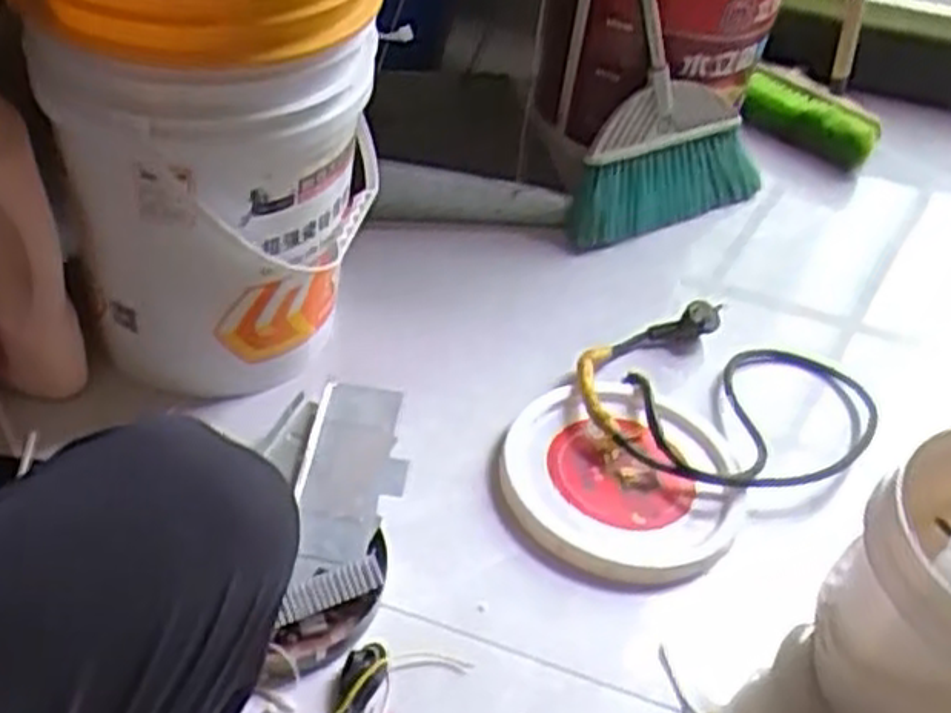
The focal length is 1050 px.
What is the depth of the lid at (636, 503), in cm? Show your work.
Opposite edges: (500, 492), (745, 492)
True size: about 24.3 cm
Apparent size = 745 - 500 = 245 px
Distance = focal length * true size / apparent size = 1050 * 24.3 / 245 = 104.1 cm
